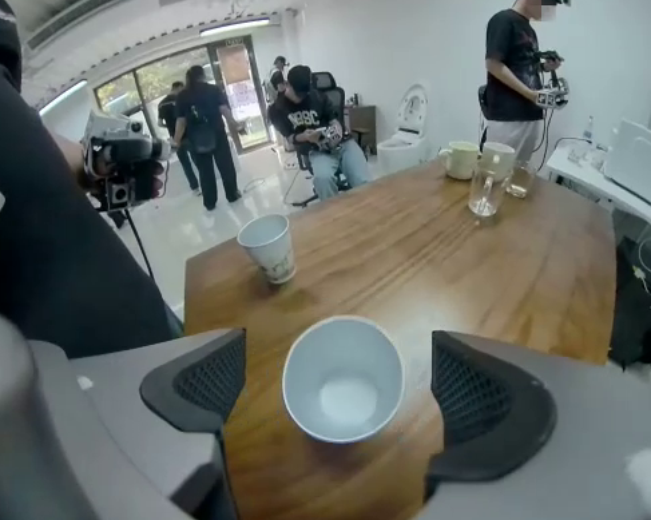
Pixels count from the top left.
Please tell me the depth of the nested cups @ (342, 376) as seen from the camera. I need it in cm. Return JSON. -> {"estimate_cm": 19.2}
Could you tell me how far apart the spot at (403, 241) and the nested cups @ (342, 376) really are? I need it in cm. Return JSON. -> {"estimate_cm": 23.8}
How much depth separates the spot at (403, 241) from the spot at (354, 159)? I need it in cm. Return JSON. -> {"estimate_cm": 98.9}
Tell me if the spot at (206, 219) is nearer to the camera than 100 cm. Return JSON. -> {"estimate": false}
